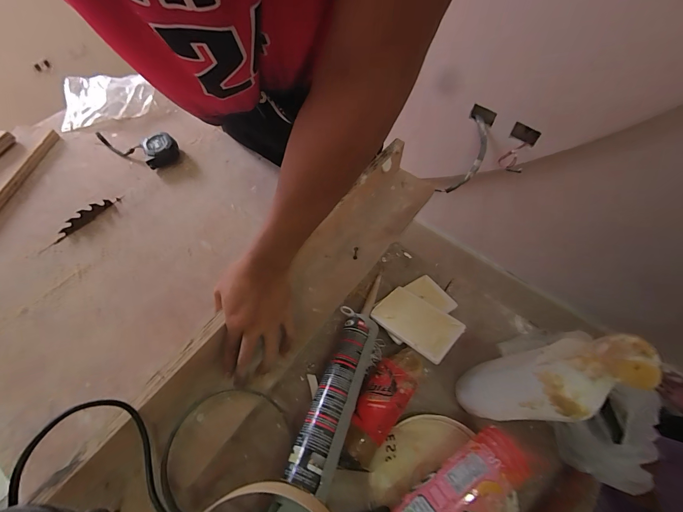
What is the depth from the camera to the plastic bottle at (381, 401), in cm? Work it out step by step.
Edge pixels: (410, 349), (344, 468)
Real size across the view ≈ 18.6 cm
Apparent size = √((410 - 344)² + (468 - 349)²) = 136 px
Focal length ≈ 310 px
Distance = focal length · real size / apparent size = 310 · 18.6 / 136 = 42.4 cm
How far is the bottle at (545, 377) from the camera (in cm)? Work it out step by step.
Edge pixels: (466, 411), (651, 345)
Real size across the view ≈ 21.3 cm
Apparent size = √((651 - 466)² + (411 - 345)²) = 196 px
Distance = focal length · real size / apparent size = 310 · 21.3 / 196 = 33.7 cm
